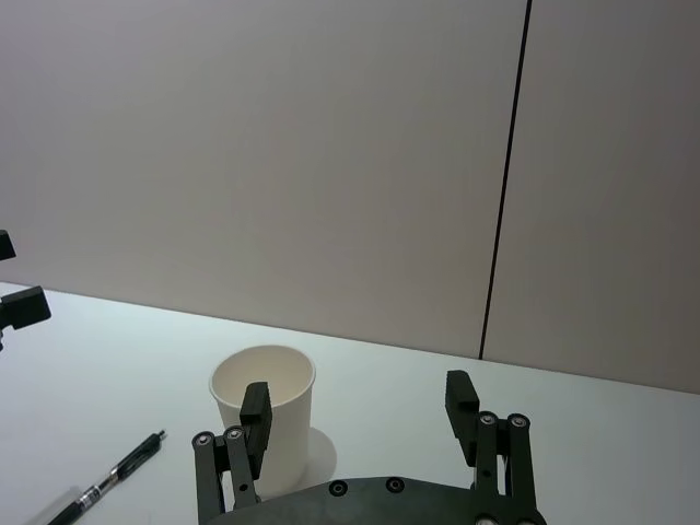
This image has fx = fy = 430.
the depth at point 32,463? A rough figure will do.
The depth of point 32,463 is 18 inches.
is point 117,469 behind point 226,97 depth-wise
No
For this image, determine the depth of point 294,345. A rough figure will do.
In this image, the depth of point 294,345 is roughly 24 inches.
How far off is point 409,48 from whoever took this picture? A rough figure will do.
From the lens, point 409,48 is about 18 inches away.
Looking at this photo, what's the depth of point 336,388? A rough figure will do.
In this image, the depth of point 336,388 is roughly 21 inches.
